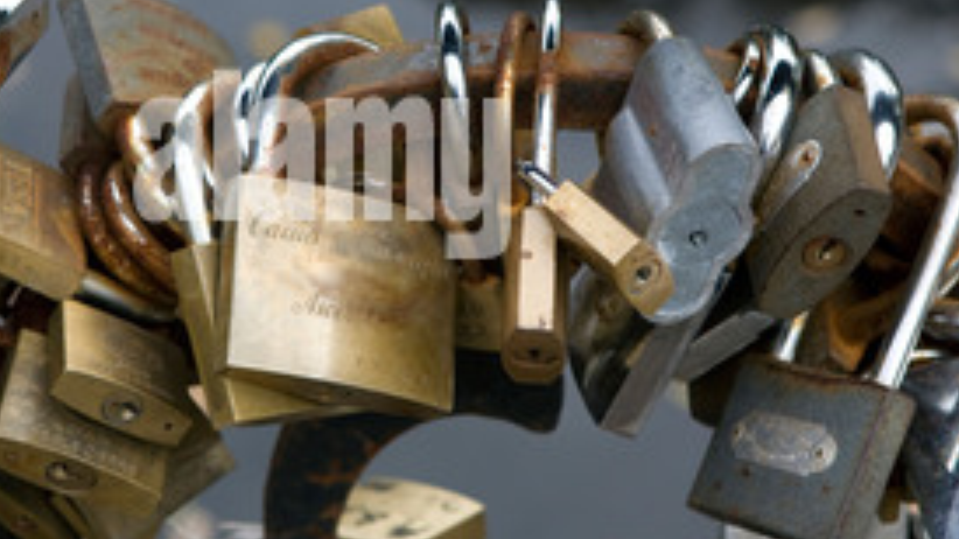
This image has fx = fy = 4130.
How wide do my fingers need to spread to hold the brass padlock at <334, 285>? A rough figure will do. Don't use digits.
four centimetres

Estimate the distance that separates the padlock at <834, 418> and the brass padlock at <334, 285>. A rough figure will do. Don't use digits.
ten centimetres

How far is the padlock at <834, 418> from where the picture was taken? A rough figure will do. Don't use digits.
seventy-seven centimetres

